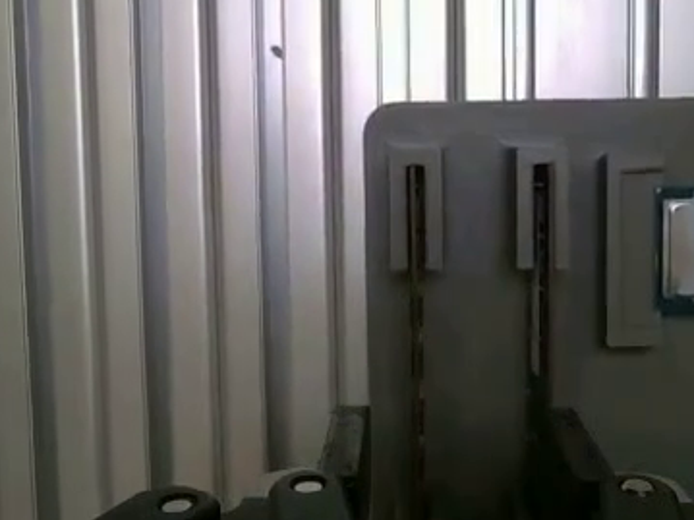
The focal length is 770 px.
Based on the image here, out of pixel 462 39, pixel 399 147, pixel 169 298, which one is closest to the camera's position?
pixel 399 147

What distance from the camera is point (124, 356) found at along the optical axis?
10.29 inches

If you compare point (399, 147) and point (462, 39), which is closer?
point (399, 147)

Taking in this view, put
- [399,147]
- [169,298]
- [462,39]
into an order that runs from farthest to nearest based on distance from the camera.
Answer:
[169,298], [462,39], [399,147]

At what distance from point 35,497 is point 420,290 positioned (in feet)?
0.494

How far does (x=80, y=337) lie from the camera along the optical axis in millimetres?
262

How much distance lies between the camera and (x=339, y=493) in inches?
4.35

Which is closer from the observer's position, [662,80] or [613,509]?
[613,509]

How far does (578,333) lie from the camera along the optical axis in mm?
236

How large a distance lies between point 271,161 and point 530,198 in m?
0.086

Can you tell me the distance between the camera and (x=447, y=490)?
0.808 feet

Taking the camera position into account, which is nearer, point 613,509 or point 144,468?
point 613,509

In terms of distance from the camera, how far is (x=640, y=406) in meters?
0.237

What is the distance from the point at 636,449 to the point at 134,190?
0.182 m

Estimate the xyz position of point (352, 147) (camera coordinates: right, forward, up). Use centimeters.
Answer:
(0.2, 24.5, 3.6)

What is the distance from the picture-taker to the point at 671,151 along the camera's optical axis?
0.738 feet

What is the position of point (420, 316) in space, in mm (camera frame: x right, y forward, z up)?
(23, 235, -17)

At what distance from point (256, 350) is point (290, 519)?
155 millimetres

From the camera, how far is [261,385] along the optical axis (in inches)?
10.11

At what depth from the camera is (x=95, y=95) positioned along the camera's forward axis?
252 millimetres

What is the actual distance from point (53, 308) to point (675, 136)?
208mm

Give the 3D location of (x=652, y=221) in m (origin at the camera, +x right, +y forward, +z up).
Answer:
(0.091, 0.221, 0.012)

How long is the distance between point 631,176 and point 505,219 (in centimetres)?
3.9
